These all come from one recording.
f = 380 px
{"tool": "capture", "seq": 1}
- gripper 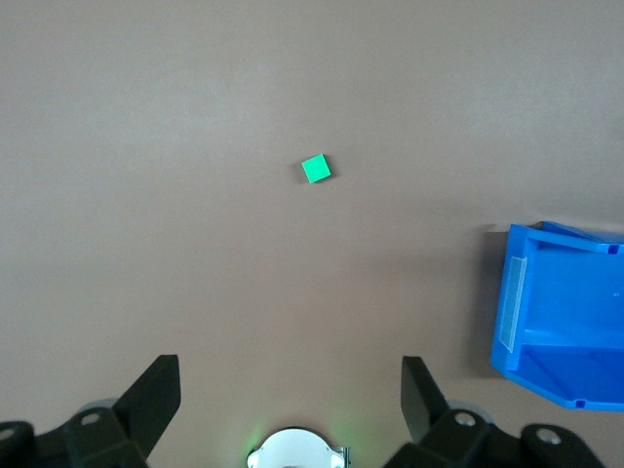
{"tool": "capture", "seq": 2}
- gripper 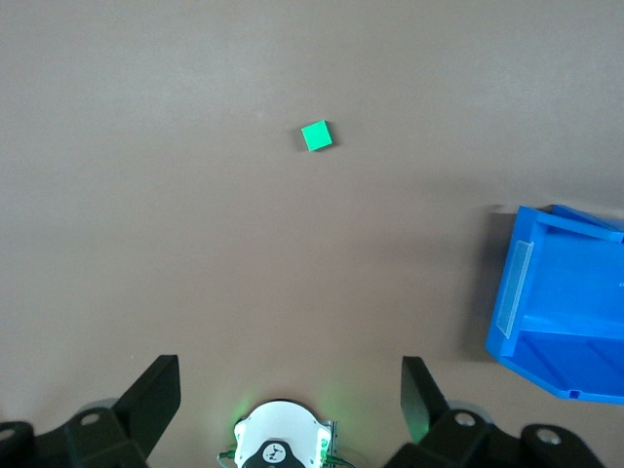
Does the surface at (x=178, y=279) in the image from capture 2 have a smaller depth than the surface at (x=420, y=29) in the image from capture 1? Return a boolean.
False
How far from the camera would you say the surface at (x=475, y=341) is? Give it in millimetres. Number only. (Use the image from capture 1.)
662
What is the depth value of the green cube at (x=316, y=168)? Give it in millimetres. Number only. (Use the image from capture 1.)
586
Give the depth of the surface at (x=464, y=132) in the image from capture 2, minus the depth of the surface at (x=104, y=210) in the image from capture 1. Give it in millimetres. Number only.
-93
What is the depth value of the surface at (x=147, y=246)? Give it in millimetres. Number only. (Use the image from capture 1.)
659
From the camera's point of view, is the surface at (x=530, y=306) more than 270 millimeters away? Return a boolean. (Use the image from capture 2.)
True
